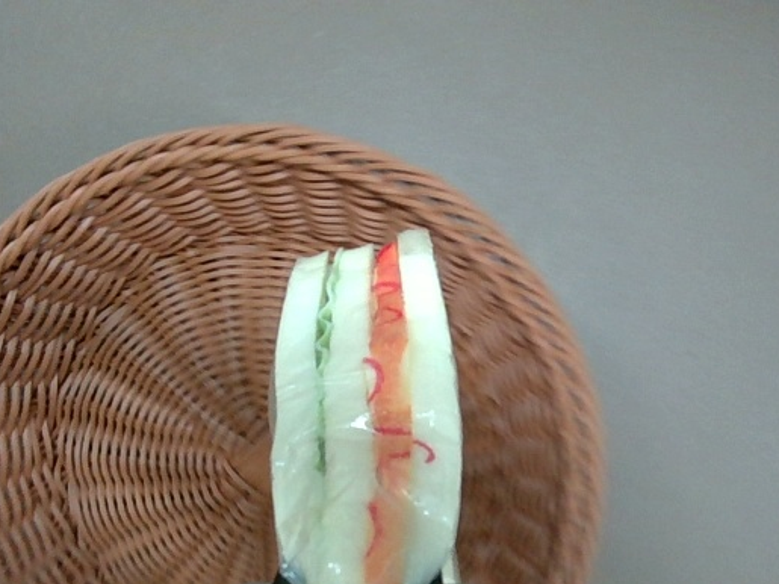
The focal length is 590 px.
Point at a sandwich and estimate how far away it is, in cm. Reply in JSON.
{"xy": [369, 469], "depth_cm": 13.4}
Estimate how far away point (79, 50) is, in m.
0.282
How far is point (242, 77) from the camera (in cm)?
28.4
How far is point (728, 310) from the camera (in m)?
0.295
